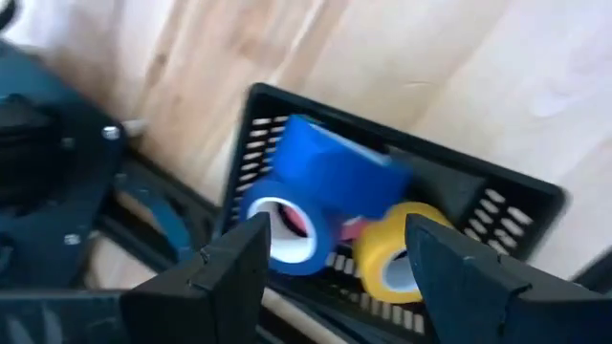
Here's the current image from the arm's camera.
Horizontally in the frame, is the hand to the right or left of the black basket @ 500,205?
=> left
Horizontal direction for moving the blue tape roll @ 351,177 to the black basket @ 500,205? (left/right)
=> right
